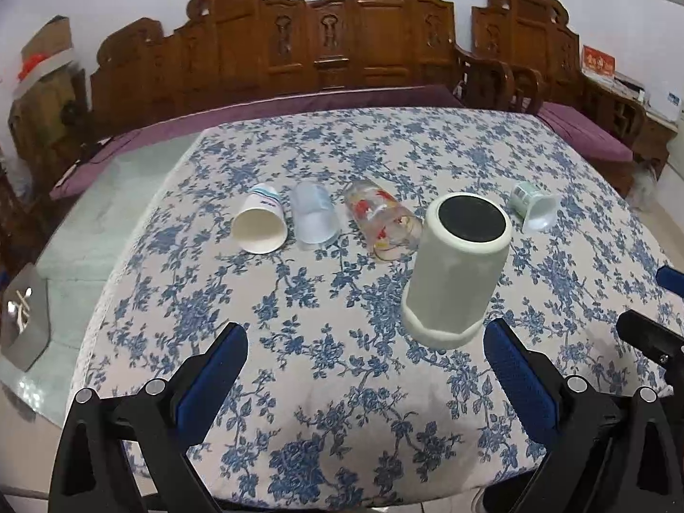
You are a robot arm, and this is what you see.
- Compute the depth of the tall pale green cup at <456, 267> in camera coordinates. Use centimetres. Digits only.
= 20.2
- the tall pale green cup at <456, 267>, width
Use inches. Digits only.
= 2.7
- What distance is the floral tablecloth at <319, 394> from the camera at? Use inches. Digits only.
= 9.6
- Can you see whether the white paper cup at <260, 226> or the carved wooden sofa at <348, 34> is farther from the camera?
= carved wooden sofa
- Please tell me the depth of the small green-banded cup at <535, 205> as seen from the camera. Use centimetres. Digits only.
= 36.7
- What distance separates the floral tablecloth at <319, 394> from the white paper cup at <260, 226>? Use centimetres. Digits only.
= 21.4
